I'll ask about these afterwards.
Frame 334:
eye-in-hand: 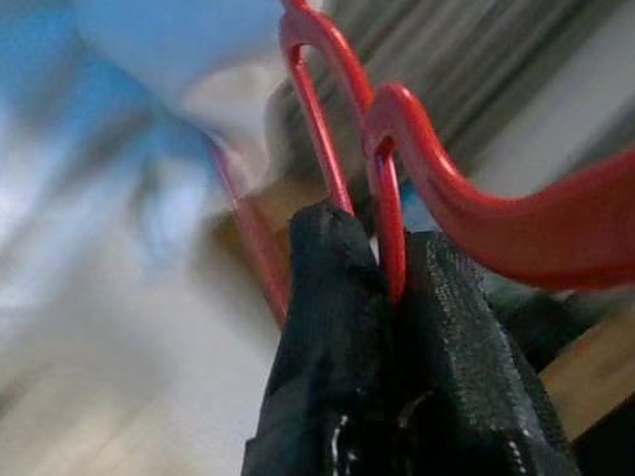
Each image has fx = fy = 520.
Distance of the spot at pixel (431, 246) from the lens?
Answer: Roughly 7 centimetres from the viewpoint.
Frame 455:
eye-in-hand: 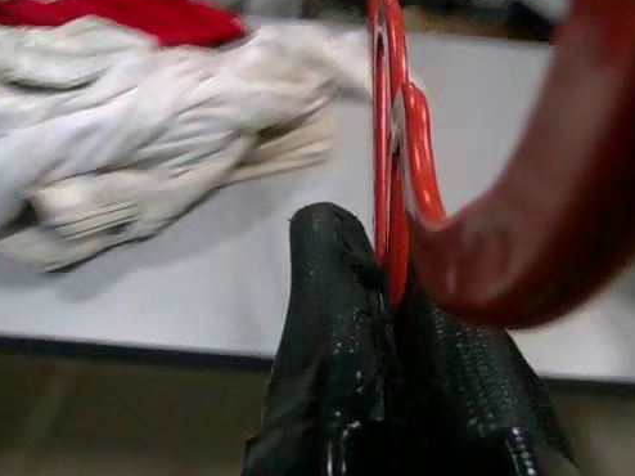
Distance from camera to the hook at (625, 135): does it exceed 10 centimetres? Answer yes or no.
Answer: No
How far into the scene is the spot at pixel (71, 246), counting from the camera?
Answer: The depth is 29 centimetres.
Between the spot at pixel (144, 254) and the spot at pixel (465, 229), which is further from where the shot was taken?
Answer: That would be the spot at pixel (144, 254).
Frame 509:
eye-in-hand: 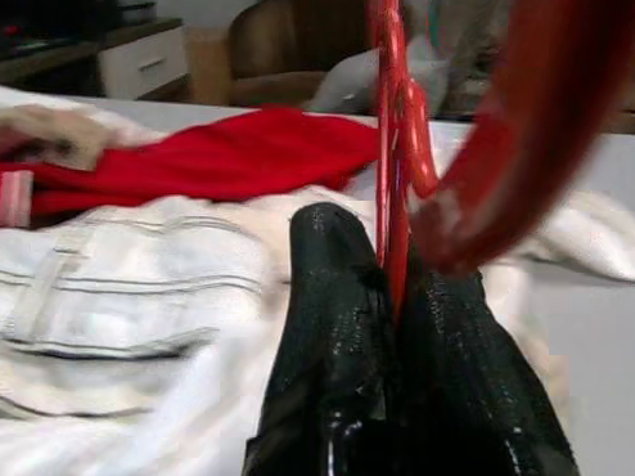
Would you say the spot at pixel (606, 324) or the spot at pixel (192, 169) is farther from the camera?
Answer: The spot at pixel (192, 169).
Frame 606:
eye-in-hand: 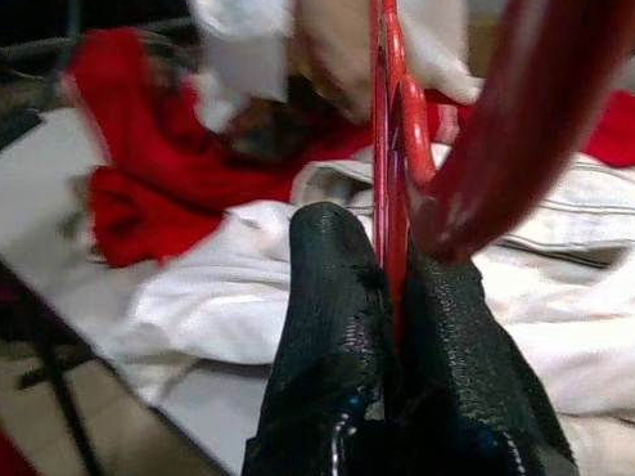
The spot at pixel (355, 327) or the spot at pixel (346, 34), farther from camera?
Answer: The farther one is the spot at pixel (346, 34).
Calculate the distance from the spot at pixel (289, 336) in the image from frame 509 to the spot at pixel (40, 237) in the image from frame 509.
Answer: Approximately 23 centimetres.
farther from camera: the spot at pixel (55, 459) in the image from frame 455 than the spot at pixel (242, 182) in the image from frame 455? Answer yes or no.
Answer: Yes
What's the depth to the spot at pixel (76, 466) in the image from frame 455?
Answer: Depth: 94 centimetres.
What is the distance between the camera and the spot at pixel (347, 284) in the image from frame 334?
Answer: I'd say 7 centimetres.
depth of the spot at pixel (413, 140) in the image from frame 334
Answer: Somewhere near 7 centimetres.
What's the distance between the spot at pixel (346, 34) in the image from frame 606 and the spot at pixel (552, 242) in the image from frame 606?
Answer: ~16 centimetres
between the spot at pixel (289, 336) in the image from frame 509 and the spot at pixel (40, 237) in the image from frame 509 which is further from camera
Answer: I think the spot at pixel (40, 237) in the image from frame 509.
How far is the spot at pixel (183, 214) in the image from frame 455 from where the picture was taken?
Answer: About 36 centimetres from the camera.
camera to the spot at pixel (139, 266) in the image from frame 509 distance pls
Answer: Looks like 24 centimetres.
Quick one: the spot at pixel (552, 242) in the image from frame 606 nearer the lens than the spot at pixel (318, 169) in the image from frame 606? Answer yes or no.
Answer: Yes
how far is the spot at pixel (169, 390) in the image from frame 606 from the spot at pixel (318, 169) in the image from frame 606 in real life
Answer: That's roughly 15 centimetres.
